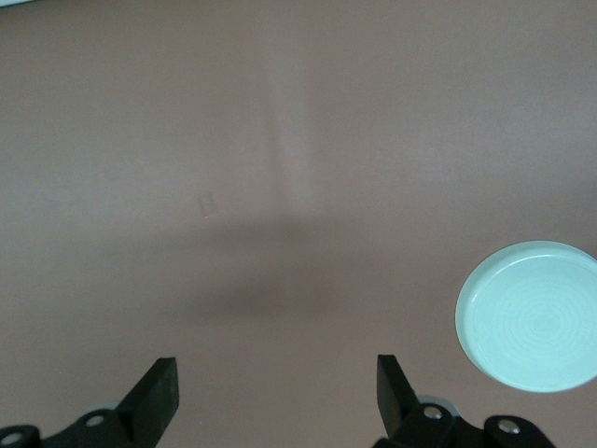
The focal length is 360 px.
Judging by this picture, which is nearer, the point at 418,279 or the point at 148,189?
the point at 418,279

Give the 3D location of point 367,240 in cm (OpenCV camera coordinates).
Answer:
(8.1, 1.5, 43.9)

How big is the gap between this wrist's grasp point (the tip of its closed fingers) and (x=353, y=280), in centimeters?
29.3

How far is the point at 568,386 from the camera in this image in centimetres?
41.3

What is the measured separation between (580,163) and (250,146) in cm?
37.4

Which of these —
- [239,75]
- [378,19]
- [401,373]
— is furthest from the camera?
[239,75]

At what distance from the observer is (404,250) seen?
1.424 feet

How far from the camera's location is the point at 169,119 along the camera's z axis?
455mm

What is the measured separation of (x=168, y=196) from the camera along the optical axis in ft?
1.54

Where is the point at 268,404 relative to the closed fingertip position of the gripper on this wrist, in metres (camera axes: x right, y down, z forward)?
(-0.035, 0.177, 0.323)

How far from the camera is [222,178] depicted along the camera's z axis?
0.46 m

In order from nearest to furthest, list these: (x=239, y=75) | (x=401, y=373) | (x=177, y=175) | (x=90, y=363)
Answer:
(x=401, y=373) < (x=239, y=75) < (x=177, y=175) < (x=90, y=363)

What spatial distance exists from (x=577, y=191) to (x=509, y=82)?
0.468 feet

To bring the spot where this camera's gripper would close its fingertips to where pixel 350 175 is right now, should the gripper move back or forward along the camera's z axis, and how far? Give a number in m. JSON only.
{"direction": "forward", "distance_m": 0.268}

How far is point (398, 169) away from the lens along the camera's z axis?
0.42 m

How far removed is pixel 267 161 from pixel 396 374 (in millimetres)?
349

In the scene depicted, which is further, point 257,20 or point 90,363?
point 90,363

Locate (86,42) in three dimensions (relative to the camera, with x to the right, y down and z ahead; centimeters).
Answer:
(-27.5, -23.7, 45.8)

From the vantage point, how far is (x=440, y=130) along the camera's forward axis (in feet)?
1.34

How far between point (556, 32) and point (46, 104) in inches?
24.37

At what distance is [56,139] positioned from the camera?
482 mm

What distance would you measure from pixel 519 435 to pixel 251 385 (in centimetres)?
44.4

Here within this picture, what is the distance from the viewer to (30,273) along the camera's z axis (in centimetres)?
51.6

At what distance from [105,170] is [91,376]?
11.86 inches

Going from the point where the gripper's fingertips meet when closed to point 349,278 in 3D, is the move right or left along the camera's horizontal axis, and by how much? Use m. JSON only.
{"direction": "right", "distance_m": 0.070}

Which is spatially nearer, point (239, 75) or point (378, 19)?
point (378, 19)

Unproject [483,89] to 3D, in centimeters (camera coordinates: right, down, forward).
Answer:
(20.2, -15.4, 39.7)
